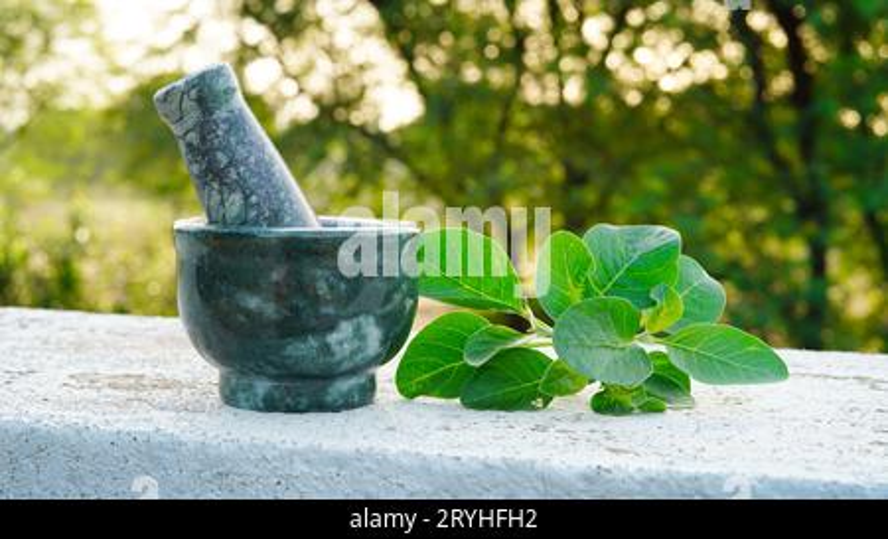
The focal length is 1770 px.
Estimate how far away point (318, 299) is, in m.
0.730
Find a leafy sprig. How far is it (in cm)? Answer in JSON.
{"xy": [591, 332], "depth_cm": 74.2}
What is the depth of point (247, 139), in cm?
76.7
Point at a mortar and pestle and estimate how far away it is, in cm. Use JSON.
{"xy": [277, 267], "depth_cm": 72.5}
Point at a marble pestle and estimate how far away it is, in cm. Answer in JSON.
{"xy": [229, 154], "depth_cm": 76.0}
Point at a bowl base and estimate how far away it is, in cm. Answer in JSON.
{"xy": [296, 391], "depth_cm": 74.4}
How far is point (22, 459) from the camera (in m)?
0.718
